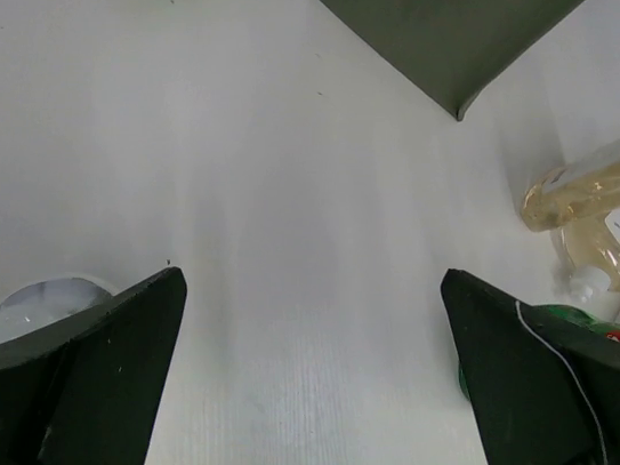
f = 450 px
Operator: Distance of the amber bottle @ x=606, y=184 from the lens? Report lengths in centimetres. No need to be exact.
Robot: Approx. 36 centimetres.
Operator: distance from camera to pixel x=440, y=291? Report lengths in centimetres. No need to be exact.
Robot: Approx. 41 centimetres.
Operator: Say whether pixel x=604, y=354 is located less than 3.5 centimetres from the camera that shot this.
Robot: No.
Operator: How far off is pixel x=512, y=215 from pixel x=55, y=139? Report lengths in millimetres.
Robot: Approx. 423 millimetres.
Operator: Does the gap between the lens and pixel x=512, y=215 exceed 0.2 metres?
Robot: Yes.
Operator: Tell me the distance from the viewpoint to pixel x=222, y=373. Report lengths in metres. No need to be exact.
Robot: Approx. 0.35 metres.
